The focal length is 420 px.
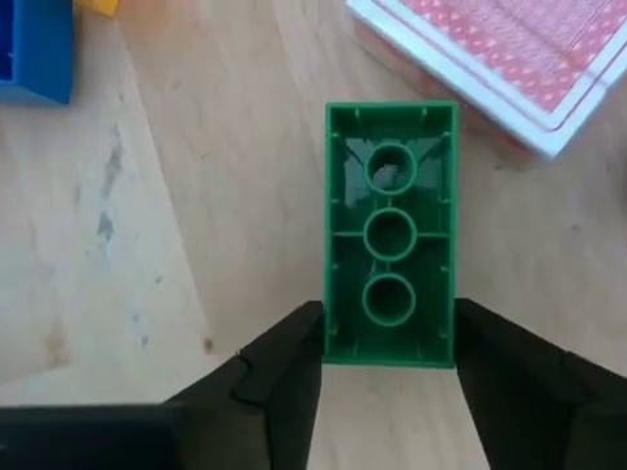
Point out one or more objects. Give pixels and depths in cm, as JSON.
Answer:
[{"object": "green block", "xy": [389, 234], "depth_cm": 9.8}, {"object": "red card", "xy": [519, 59], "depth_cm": 10.0}]

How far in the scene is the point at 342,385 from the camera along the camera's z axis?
0.13 metres

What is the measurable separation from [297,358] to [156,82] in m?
0.10

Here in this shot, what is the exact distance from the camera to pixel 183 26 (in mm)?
132

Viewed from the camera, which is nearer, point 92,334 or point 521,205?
point 521,205

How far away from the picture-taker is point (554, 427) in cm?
5.9

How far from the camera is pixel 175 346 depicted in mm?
134

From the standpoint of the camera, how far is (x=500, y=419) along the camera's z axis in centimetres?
7.6

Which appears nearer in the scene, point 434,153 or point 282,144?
point 434,153

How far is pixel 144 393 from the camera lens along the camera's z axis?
5.33 inches

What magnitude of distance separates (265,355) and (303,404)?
17 mm

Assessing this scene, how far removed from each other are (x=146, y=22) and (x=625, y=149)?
0.15 m

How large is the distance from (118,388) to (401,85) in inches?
5.02

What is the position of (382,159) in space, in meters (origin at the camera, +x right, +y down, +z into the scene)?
(0.016, -0.017, 0.098)

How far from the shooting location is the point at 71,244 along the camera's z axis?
0.455 ft

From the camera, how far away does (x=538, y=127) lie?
0.326 feet

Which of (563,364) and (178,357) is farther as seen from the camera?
(178,357)

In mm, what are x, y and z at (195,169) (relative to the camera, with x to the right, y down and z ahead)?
(-36, -20, 132)
